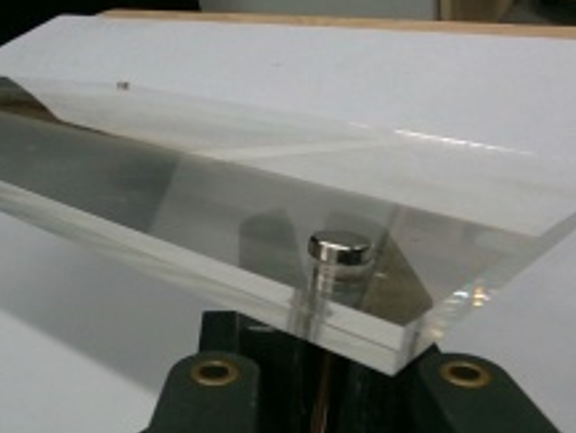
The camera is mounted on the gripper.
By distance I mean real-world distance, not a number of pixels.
Euclidean distance point (412, 22) to point (505, 325): 11.3 inches
further back: point (505, 325) or point (441, 62): point (441, 62)
less depth (point (412, 22) vs point (439, 405)): point (439, 405)
farther-by point (221, 59) vs point (343, 75): 2.4 inches
point (118, 357) depth from viewpoint: 8.9 inches
dist point (441, 62) to point (439, 405): 13.1 inches
